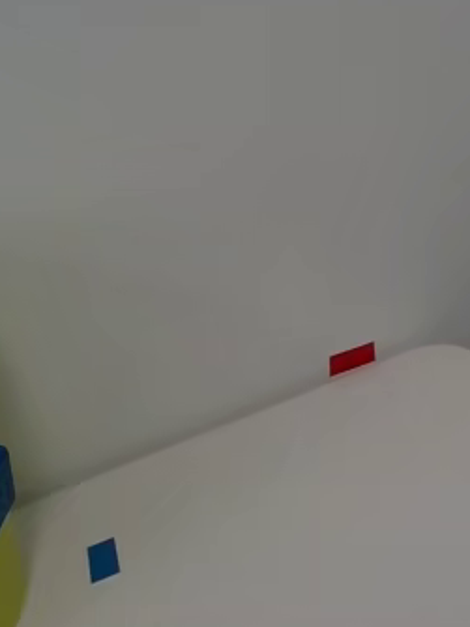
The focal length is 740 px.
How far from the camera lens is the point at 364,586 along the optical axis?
422mm

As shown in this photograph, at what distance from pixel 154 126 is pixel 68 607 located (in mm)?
322

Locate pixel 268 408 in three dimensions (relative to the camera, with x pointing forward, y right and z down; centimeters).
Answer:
(62.5, 2.9, 7.9)

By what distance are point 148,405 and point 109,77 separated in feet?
0.849

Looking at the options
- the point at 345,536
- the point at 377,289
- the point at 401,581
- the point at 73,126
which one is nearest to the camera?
the point at 401,581

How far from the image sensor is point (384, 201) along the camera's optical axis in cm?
60.3

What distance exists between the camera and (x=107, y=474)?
1.950ft

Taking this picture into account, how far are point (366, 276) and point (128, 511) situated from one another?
26.7 centimetres

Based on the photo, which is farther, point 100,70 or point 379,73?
point 379,73

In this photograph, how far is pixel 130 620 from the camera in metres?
0.447

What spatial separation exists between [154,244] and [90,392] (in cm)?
12.7

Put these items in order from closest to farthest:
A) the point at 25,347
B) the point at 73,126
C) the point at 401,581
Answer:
the point at 401,581 → the point at 73,126 → the point at 25,347

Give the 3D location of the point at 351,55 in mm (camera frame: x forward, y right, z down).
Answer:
(549, 90, -200)

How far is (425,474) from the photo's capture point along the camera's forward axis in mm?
496

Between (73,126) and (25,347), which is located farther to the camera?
(25,347)

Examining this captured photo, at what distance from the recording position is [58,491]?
1.938ft

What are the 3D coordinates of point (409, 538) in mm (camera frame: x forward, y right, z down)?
(448, 105, 134)

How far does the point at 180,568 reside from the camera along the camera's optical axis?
477 millimetres

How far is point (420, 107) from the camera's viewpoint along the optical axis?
582 mm

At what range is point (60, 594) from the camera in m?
0.483

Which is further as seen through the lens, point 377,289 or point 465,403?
point 377,289

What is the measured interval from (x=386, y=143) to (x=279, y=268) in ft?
0.442

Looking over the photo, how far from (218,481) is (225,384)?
0.096 meters
